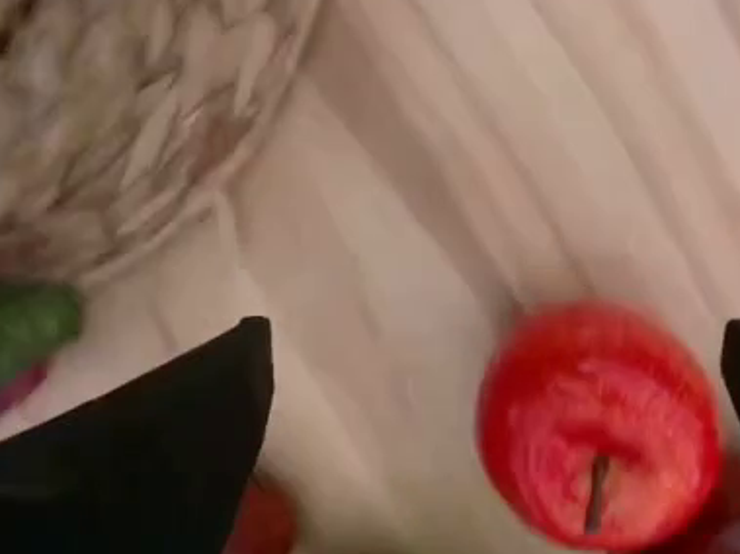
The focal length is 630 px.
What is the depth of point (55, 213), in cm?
25.5
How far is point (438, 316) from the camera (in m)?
0.26
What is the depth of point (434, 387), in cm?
26.2
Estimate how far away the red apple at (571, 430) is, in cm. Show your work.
Real size ≈ 7.3 cm
Endpoints: (480, 441), (714, 414)
Size in pixels = √((714 − 480)² + (441 − 414)²) = 236 px
Depth = focal length × real size / size in pixels = 630 × 7.3 / 236 = 19.5 cm
